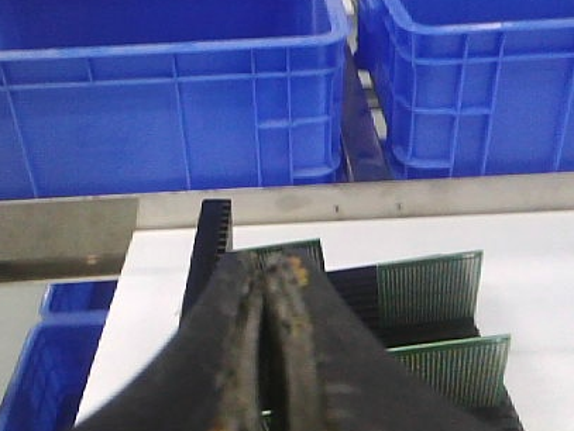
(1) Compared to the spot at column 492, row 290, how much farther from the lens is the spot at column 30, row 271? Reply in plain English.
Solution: Along the optical axis, the spot at column 30, row 271 is offset behind the spot at column 492, row 290 by 128 millimetres.
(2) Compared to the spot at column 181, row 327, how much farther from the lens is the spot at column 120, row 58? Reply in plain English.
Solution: Along the optical axis, the spot at column 120, row 58 is offset behind the spot at column 181, row 327 by 441 millimetres.
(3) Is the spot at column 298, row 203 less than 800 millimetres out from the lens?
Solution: Yes
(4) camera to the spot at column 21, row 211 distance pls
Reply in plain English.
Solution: From where the picture was taken, the spot at column 21, row 211 is about 621 millimetres away.
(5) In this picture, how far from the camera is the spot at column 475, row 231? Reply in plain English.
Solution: Judging by eye, the spot at column 475, row 231 is 618 millimetres from the camera.
